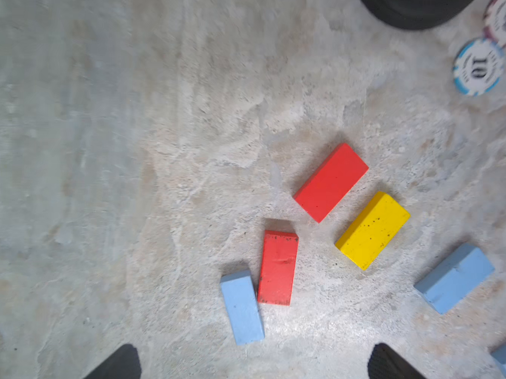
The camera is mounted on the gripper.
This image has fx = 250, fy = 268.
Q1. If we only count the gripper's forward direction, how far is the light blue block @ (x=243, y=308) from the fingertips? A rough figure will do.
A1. Close to 4 inches.

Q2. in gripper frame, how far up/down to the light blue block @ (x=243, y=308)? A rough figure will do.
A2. It's 3 inches down.

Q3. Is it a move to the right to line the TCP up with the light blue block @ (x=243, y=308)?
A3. No.

